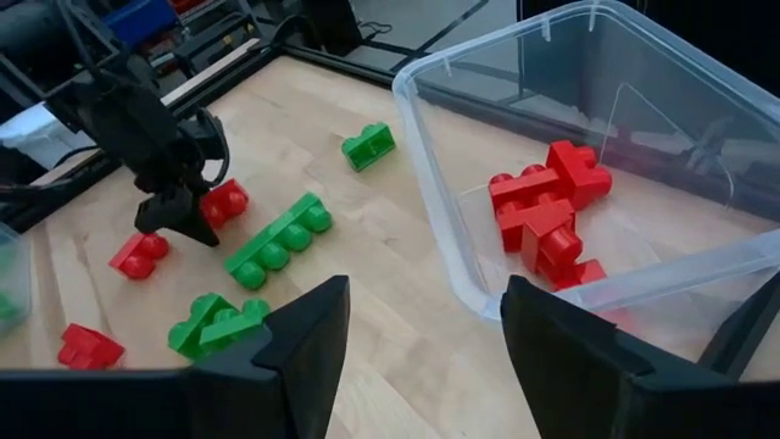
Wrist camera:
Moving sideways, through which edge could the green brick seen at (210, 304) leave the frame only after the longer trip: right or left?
right
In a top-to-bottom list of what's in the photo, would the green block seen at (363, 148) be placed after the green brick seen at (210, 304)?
no
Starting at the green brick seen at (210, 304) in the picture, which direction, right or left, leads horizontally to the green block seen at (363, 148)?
right
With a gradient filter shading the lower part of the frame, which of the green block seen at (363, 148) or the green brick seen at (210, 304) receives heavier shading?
the green brick
